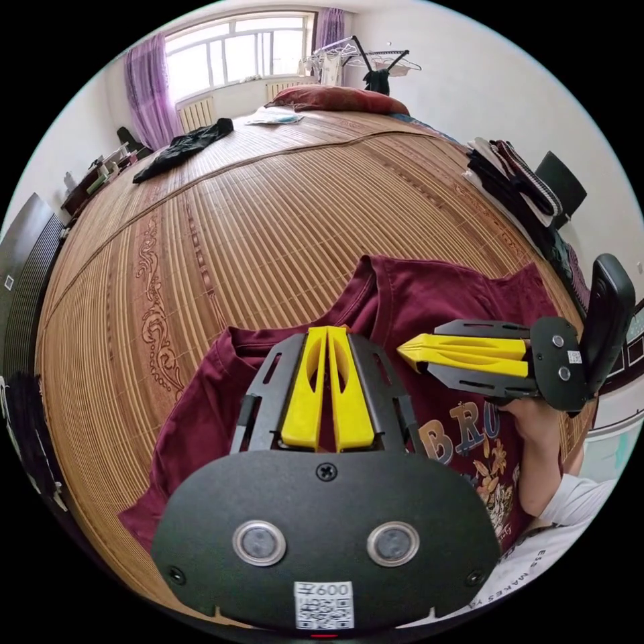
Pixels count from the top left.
distance from camera to the spot at pixel <253, 284>: 0.24 m.
the spot at pixel <198, 464> distance to camera: 0.16 m.
point-to-point distance the spot at pixel <427, 389>–the spot at pixel <225, 437>: 0.25 m.
distance from the spot at pixel <198, 464> to the spot at pixel <203, 390>: 0.09 m.
the spot at pixel <225, 437> z-depth: 0.17 m.
